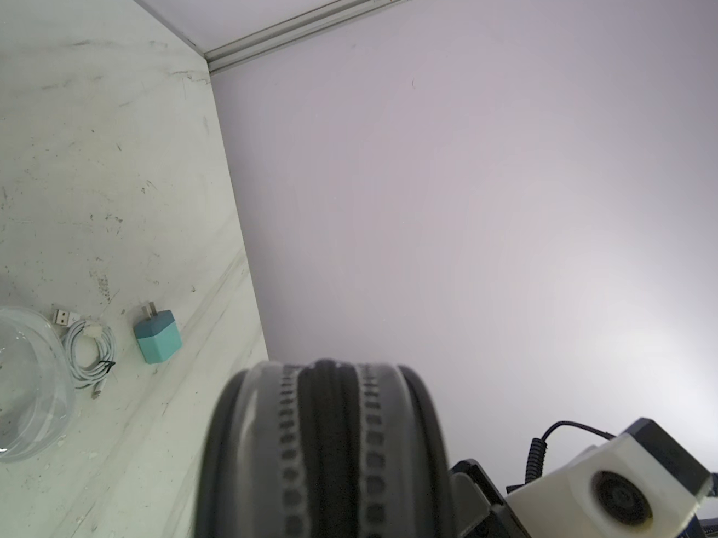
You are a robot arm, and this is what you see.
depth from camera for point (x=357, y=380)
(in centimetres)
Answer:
8.1
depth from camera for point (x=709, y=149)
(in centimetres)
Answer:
64.6
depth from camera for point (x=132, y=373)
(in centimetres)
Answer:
39.6
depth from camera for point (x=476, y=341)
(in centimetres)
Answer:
74.1
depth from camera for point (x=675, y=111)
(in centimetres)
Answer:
64.6
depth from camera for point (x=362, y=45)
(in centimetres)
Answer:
70.6
